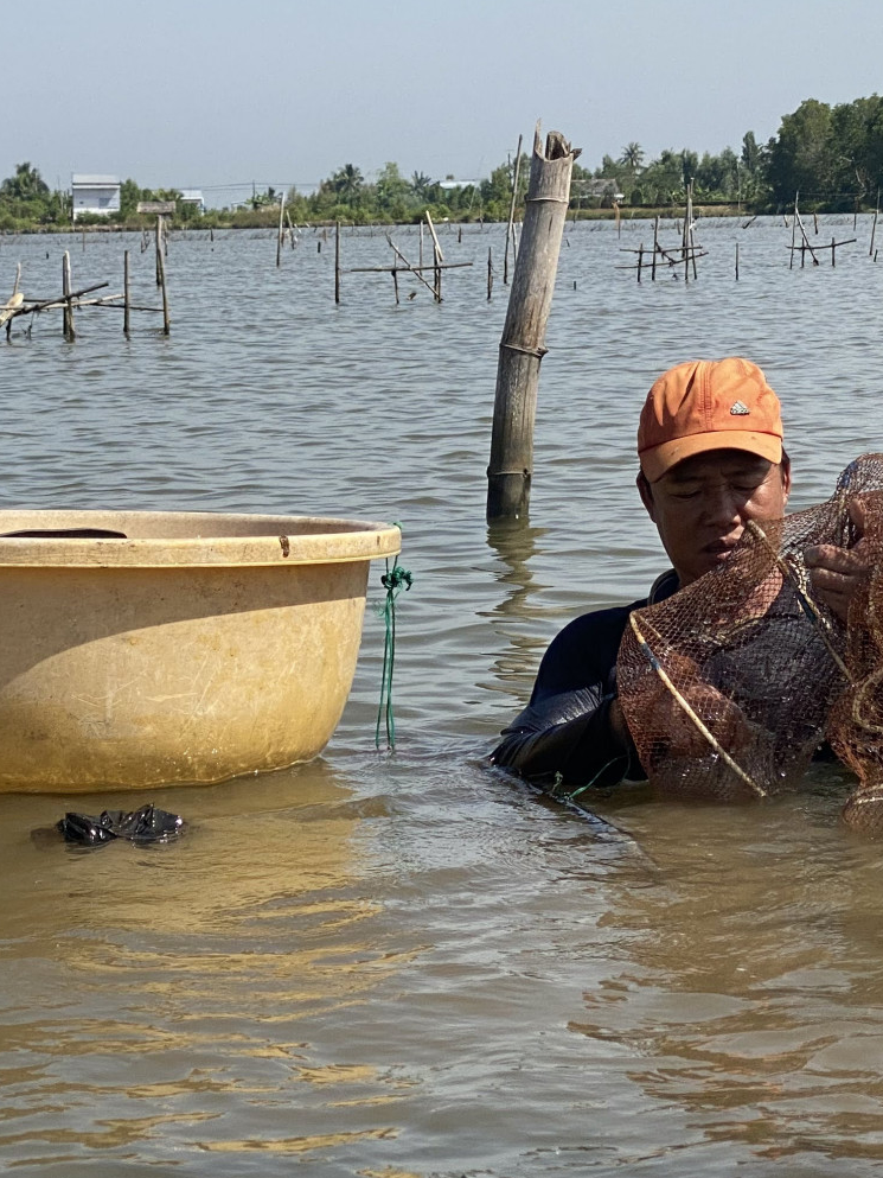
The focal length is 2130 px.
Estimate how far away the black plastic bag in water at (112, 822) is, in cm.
518.8
